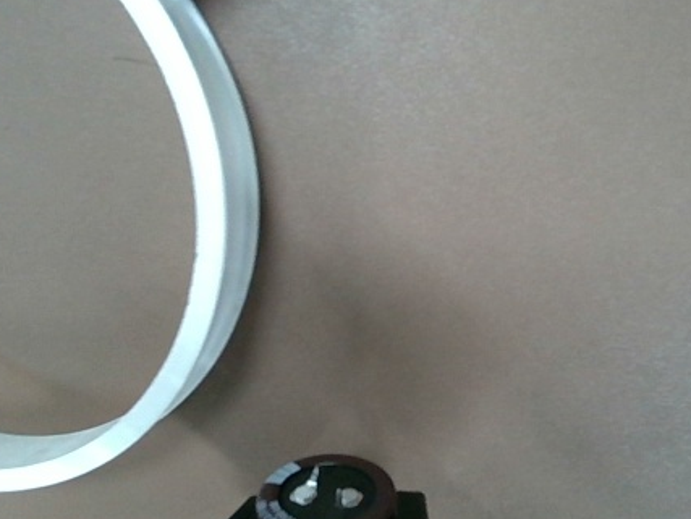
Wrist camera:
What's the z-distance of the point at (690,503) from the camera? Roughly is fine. roughly 6 inches
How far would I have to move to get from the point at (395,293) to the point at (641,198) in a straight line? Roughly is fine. roughly 3 inches
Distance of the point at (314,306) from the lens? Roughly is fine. roughly 7 inches
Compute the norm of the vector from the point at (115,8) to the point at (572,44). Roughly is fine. roughly 5 inches
